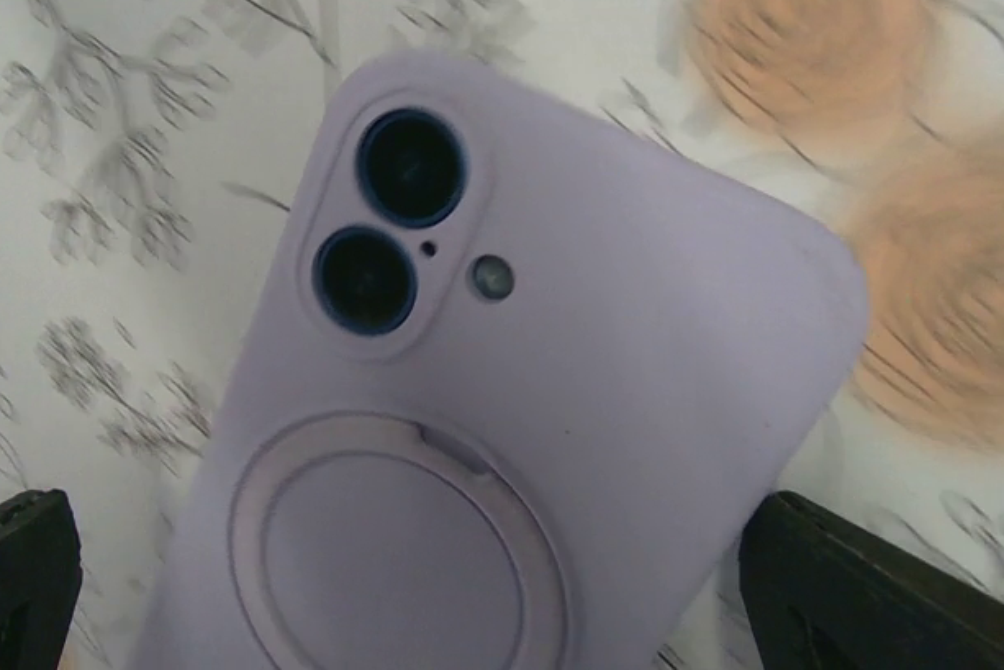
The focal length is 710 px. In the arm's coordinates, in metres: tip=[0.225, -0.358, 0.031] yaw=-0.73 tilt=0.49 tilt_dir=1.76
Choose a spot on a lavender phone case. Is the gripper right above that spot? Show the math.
Lavender phone case: at (488, 474)
Going straight down, the gripper lands at: (451, 482)
Offset right in the image ~ 0.006 m
Offset up in the image ~ 0.002 m
Image right, in the arm's axes = (cos(yaw), sin(yaw)) = (cos(-0.73), sin(-0.73)) = (0.745, -0.667)
Image up, in the arm's axes = (-sin(yaw), cos(yaw)) = (0.667, 0.745)
Move = offset right * image right + offset up * image up = 0.006 * (0.745, -0.667) + 0.002 * (0.667, 0.745) = (0.006, -0.003) m
New position = tip + move = (0.225, -0.358) + (0.006, -0.003) = (0.231, -0.361) m
Distance to move = sqrt(0.006**2 + (-0.003)**2) = 0.007 m
Lined up (within 0.02 m)? 0.007 < 0.02, so yes
